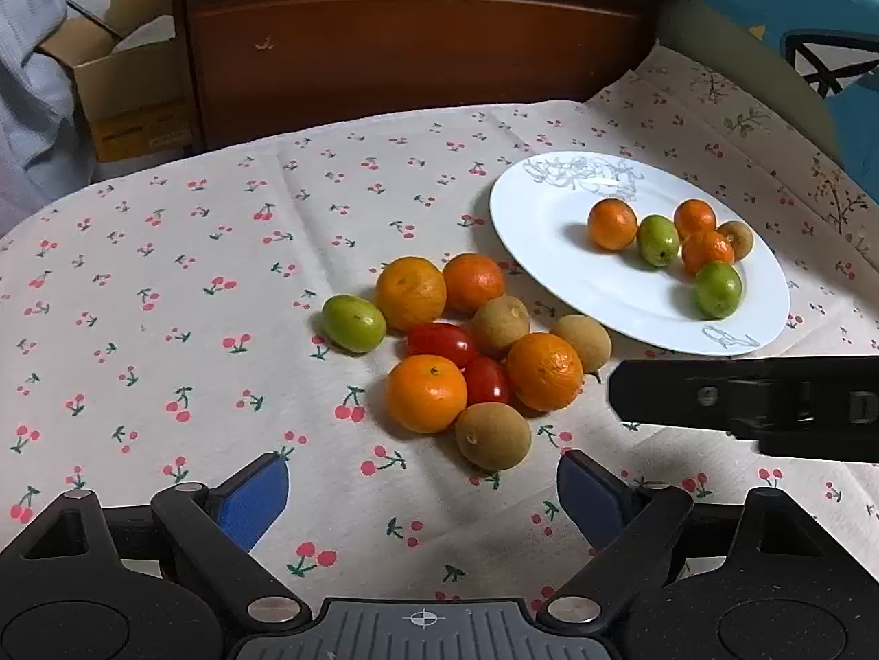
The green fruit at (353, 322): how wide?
30 mm
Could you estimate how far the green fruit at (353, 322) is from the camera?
226 mm
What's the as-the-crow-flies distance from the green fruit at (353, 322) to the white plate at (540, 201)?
166 mm
